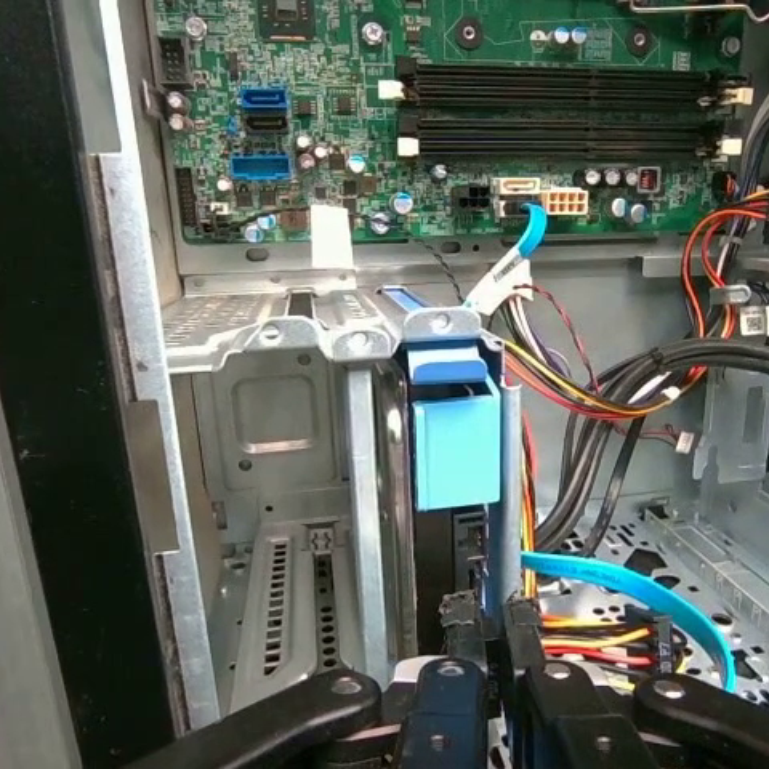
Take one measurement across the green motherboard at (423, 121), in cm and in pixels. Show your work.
True span ≈ 23.5 cm
Endpoints: (167, 121), (729, 121)
Apparent span = 729 - 167 = 562 px
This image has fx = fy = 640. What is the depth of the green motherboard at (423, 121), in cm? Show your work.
Distance = focal length · true span / apparent span = 640 · 23.5 / 562 = 26.8 cm
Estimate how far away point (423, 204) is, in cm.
27.3
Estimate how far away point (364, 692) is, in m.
0.102
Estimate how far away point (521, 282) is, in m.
0.287
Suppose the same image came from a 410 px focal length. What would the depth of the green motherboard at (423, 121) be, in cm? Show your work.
Distance = focal length · true span / apparent span = 410 · 23.5 / 562 = 17.1 cm
